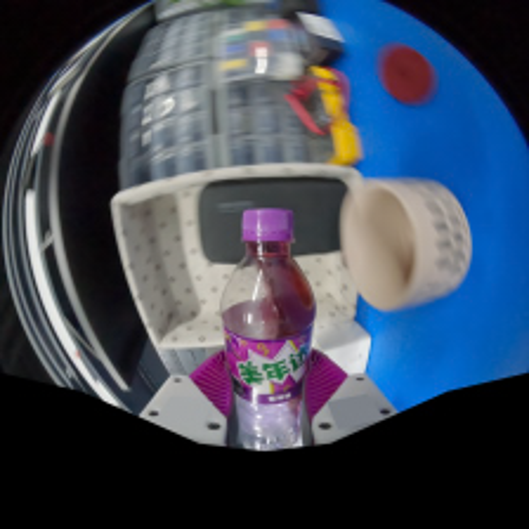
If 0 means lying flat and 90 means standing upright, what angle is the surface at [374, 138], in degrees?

0°.

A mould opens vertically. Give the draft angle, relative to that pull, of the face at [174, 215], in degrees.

1°.

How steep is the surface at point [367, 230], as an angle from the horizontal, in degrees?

87°.

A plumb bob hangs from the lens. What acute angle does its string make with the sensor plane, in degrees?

8°.

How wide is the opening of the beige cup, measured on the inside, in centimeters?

9 centimetres.

